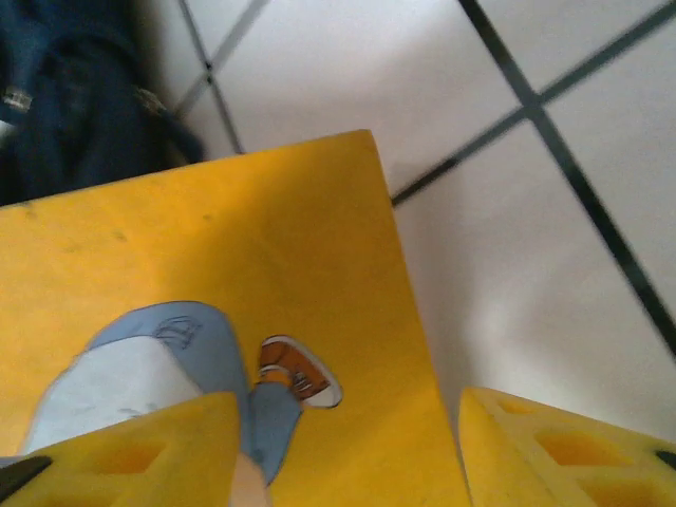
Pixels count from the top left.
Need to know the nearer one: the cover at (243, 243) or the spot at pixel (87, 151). It looks like the cover at (243, 243) is nearer.
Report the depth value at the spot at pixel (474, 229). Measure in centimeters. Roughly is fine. Around 11 centimeters.
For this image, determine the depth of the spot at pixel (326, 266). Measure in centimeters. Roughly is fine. 10 centimeters from the camera.
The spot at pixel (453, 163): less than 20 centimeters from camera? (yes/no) Yes
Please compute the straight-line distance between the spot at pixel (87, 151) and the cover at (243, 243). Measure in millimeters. The distance is about 127 millimeters.
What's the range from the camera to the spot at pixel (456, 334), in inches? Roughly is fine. 5 inches.
